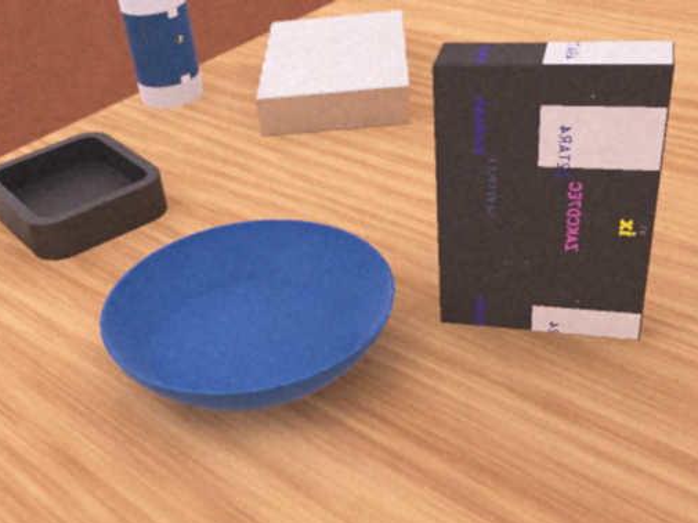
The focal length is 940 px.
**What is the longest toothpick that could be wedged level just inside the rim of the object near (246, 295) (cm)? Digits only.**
12.5

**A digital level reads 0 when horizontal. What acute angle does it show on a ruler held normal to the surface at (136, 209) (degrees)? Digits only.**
0

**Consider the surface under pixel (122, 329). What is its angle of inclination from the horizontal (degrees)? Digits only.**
55

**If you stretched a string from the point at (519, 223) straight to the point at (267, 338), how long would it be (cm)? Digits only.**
12.0

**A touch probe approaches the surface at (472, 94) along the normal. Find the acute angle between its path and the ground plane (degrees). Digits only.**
0

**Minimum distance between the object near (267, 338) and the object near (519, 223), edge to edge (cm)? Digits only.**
1.9

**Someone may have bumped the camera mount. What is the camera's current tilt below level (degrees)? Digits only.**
33

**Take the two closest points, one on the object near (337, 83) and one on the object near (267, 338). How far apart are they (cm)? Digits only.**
14.8

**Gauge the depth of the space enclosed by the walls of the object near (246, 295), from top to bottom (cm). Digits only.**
2.3

